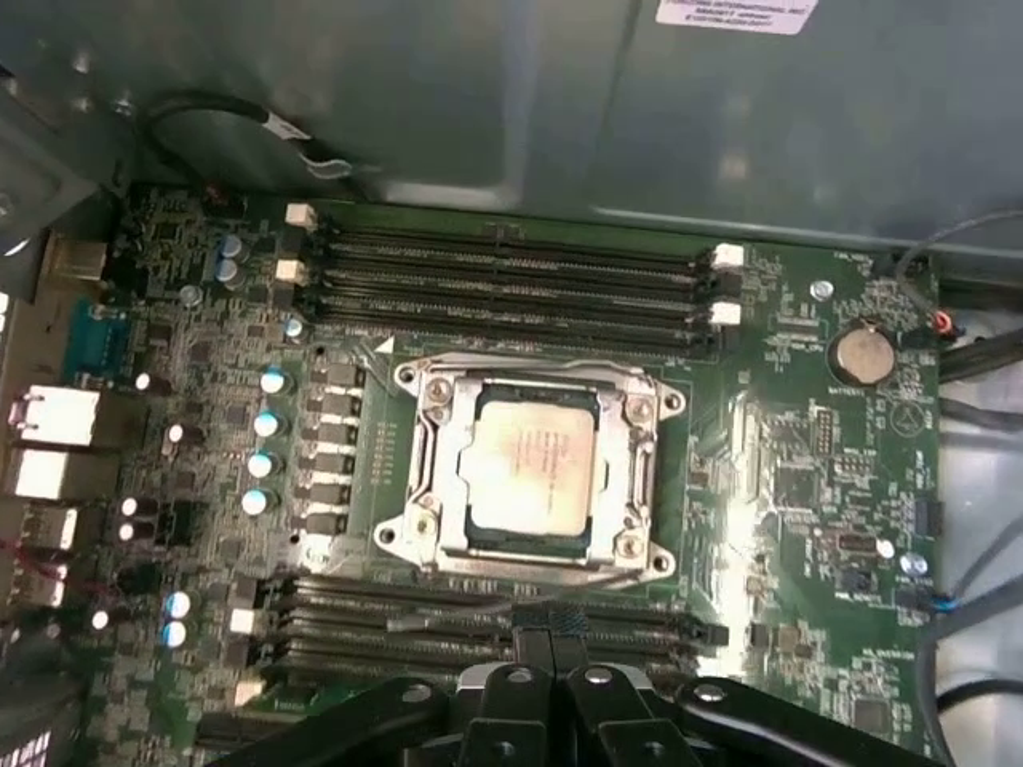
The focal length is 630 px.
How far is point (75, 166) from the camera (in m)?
0.179
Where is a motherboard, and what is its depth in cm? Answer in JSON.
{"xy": [424, 424], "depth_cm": 22.1}
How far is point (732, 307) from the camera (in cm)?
21.3
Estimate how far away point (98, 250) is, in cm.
20.7
